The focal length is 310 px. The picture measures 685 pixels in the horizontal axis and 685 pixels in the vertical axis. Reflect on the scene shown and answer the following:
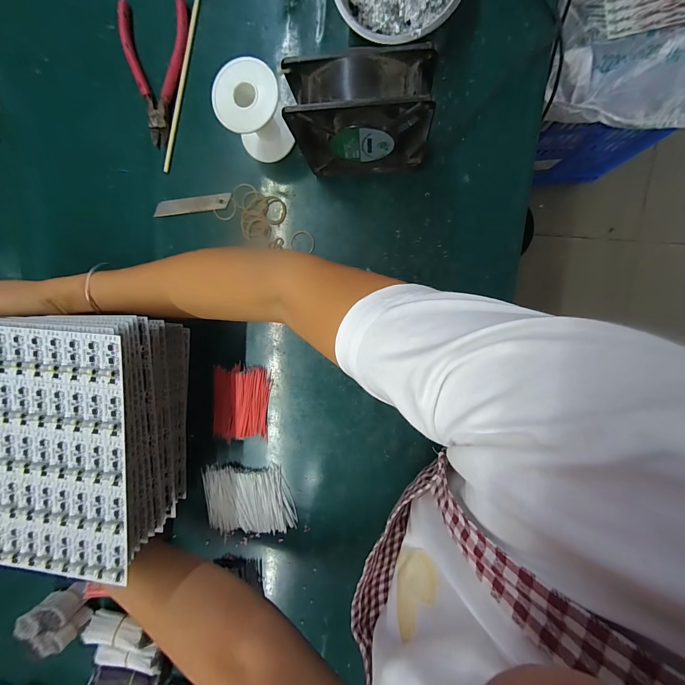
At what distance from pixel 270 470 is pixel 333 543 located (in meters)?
0.131

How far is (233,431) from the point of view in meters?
0.400

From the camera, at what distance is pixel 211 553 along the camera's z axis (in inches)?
17.20

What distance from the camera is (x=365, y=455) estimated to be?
39.0 centimetres

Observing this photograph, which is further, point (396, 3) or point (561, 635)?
point (396, 3)

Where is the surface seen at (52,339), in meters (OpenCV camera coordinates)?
(-0.195, -0.002, 0.208)

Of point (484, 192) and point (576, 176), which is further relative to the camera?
point (576, 176)

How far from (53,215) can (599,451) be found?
580mm

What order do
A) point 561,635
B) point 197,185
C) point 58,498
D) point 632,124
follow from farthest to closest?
point 632,124, point 197,185, point 58,498, point 561,635

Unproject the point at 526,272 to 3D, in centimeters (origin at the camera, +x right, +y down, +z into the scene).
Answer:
(59.8, -22.8, 100.1)

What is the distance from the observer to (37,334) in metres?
0.208

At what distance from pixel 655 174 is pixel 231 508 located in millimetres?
1417

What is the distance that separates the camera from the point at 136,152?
378 millimetres

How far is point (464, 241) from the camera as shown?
34.4 cm

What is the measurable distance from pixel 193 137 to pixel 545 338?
1.413 feet

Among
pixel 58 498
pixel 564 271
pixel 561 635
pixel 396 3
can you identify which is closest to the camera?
pixel 561 635

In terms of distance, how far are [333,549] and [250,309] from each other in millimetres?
345

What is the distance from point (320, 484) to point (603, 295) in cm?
108.1

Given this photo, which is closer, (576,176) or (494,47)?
(494,47)

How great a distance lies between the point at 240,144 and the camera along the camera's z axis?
0.361 m

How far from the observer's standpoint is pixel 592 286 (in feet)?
3.228

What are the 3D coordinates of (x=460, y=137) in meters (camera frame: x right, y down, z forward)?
(0.126, -0.219, 0.331)

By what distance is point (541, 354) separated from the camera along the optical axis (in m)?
0.133
